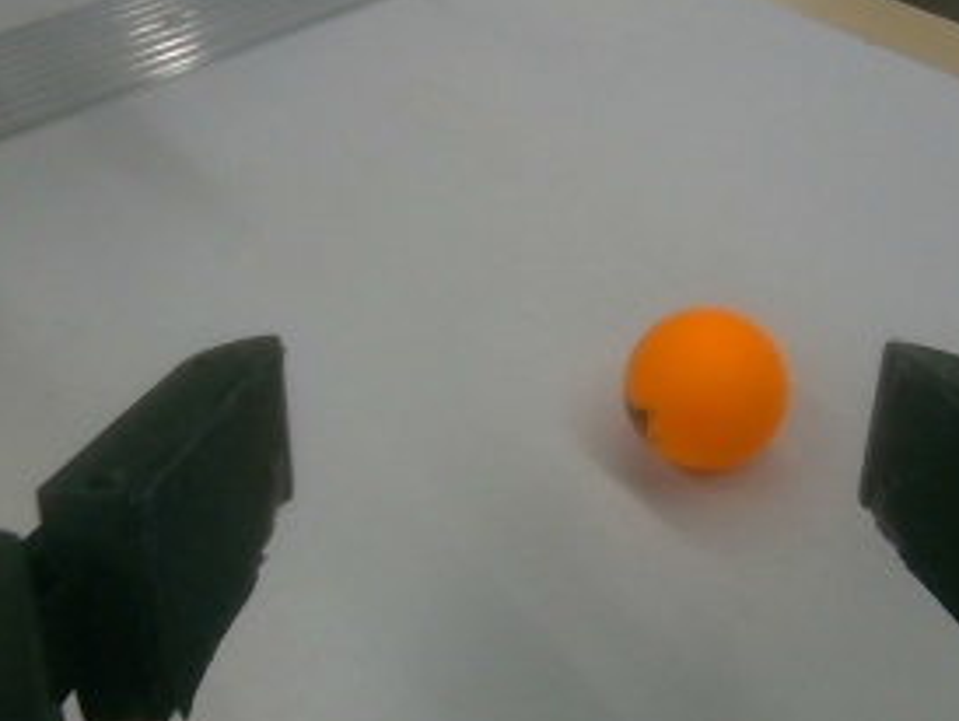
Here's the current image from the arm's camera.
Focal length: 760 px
[request] Does the orange ball measure wider than 0.091 m across? Answer yes or no.
[reply] No.
